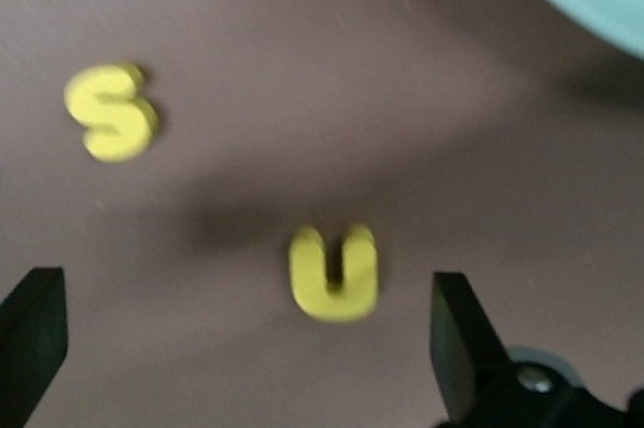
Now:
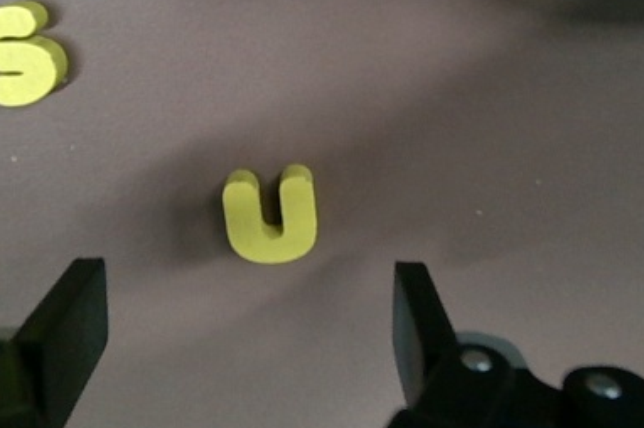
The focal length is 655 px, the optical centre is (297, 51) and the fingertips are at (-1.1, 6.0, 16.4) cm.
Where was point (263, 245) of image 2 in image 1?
[326, 303]
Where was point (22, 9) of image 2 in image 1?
[121, 71]
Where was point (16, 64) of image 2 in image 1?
[111, 120]
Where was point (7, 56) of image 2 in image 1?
[104, 112]
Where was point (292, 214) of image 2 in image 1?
[352, 272]
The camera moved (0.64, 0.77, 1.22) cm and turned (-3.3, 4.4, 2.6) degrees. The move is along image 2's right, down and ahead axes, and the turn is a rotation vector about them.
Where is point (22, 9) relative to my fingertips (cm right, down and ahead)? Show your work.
Same point in image 1: (121, 71)
Lens distortion: small
Corrected for the turn = (121, 71) rotated by (3.3, -4.4, -2.6) degrees = (66, 43)
Shift in x = 66 - 22 = 44 px
Pixels from centre = 66 - 297 = -231 px
Depth = (focal length * move right - pixels from centre * move ahead) / shift = (655 * 0.64 - (-231) * 1.22) / 44 = (419.2 - (-281.82)) / 44 = 701.02 / 44 = 15.9 cm
Right of the camera = (x - centre x) * depth / focal length = (22 - 297) * 15.9 / 655 = -6.7 cm
Down from the camera = (y - centre y) * depth / focal length = (9 - 51) * 15.9 / 655 = -1.0 cm
Offset = (right, down, depth) - fingertips = (-6.7, -1.0, 15.9) - (-1.1, 6.0, 16.4) = (-5.6, -7.0, -0.5) cm
Would the fingertips close on that exact spot? no
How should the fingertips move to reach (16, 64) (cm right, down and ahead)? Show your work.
Same point in image 1: (111, 120)
Lens distortion: small
Corrected for the turn = (111, 120) rotated by (3.3, -4.4, -2.6) degrees = (59, 93)
Shift in x = 59 - 16 = 43 px
Pixels from centre = 59 - 297 = -238 px
Depth = (focal length * move right - pixels from centre * move ahead) / shift = (655 * 0.64 - (-238) * 1.22) / 43 = (419.2 - (-290.36)) / 43 = 709.56 / 43 = 16.5 cm
Right of the camera = (x - centre x) * depth / focal length = (16 - 297) * 16.5 / 655 = -7.1 cm
Down from the camera = (y - centre y) * depth / focal length = (64 - 51) * 16.5 / 655 = 0.3 cm
Offset = (right, down, depth) - fingertips = (-7.1, 0.3, 16.5) - (-1.1, 6.0, 16.4) = (-6.0, -5.7, 0.1) cm
Would the fingertips close on that exact spot? no
